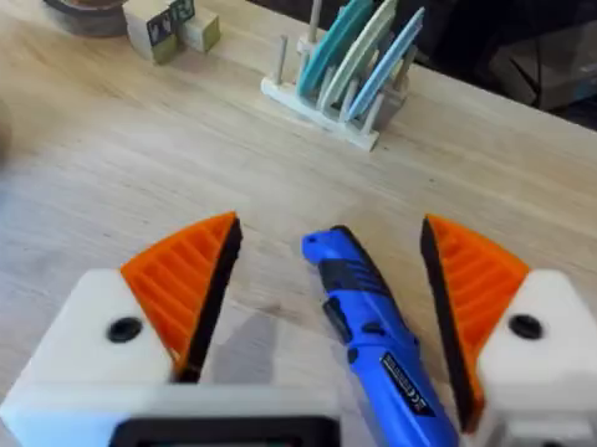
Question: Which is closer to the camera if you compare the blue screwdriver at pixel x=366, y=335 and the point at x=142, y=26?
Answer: The blue screwdriver at pixel x=366, y=335.

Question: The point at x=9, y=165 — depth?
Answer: Approximately 15.8 inches.

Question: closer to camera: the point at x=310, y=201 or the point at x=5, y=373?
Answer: The point at x=5, y=373.

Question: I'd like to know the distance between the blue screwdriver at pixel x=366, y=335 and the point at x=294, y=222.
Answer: Approximately 4.8 inches.

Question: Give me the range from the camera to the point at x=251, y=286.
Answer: Approximately 14.8 inches.

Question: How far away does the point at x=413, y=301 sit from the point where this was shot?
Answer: Approximately 15.1 inches.

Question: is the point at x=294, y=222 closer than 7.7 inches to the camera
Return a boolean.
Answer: False

